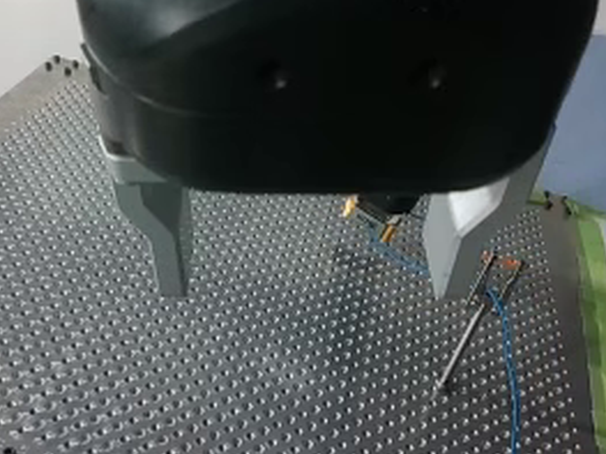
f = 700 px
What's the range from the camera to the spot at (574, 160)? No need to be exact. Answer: Somewhere near 118 cm.
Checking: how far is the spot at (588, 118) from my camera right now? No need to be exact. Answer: Roughly 123 cm from the viewpoint.
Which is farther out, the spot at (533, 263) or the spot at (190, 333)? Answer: Farther: the spot at (533, 263)
